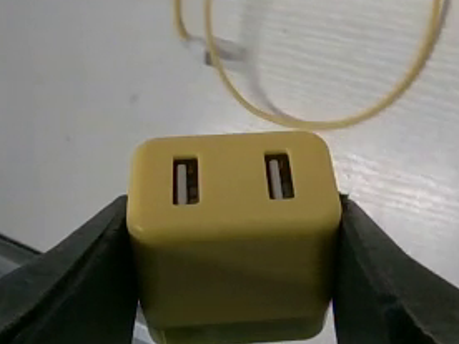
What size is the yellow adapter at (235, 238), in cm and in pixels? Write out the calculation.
Physical size ≈ 4.4 cm
Opposite edges: (229, 134), (241, 343)
Size in the image = √((241 - 229)² + (343 - 134)²) = 209 px
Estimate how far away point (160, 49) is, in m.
0.346
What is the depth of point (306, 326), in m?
0.136
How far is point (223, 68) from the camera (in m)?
0.325
